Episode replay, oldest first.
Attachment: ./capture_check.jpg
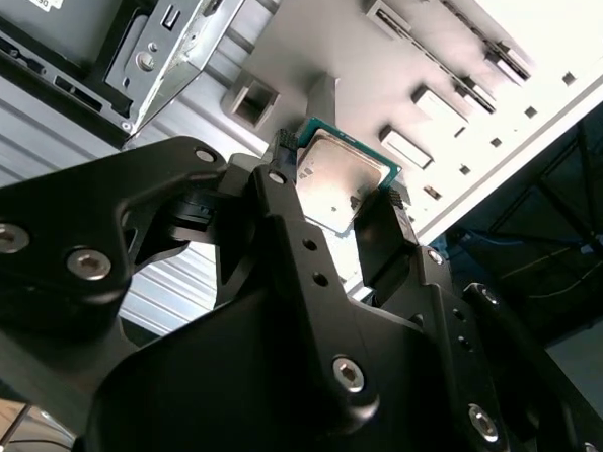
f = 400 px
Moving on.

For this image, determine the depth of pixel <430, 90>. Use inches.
The picture puts pixel <430, 90> at a depth of 14.2 inches.

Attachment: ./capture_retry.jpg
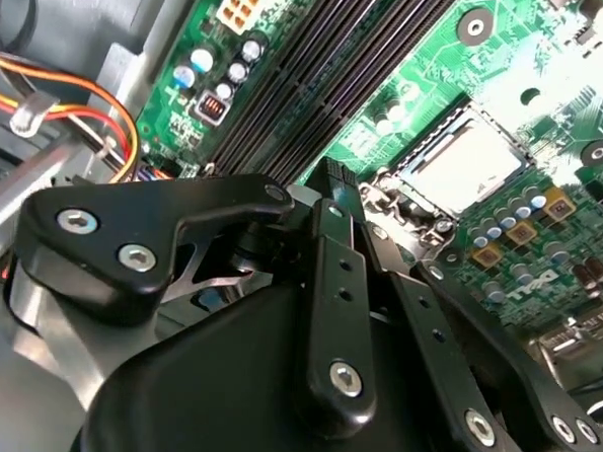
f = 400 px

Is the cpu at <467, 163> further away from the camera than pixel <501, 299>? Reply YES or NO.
NO.

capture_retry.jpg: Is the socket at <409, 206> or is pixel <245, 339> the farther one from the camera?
Ranking the socket at <409, 206> and pixel <245, 339> by depth, the farther comes out as the socket at <409, 206>.

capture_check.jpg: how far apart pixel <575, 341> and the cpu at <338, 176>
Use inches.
Pixel <575, 341> and the cpu at <338, 176> sit about 56.5 inches from each other.

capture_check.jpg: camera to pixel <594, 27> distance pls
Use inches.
Judging by eye, pixel <594, 27> is 13.4 inches from the camera.

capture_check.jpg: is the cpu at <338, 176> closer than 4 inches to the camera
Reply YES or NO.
NO.

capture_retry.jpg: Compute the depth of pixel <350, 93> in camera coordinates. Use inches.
From where the picture was taken, pixel <350, 93> is about 5.9 inches away.

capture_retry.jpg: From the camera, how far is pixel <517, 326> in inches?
From where the picture was taken, pixel <517, 326> is about 8.9 inches away.

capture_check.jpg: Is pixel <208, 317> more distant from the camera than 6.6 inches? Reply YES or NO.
NO.

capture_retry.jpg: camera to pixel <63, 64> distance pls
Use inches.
The estimated depth of pixel <63, 64> from the camera is 6.7 inches.

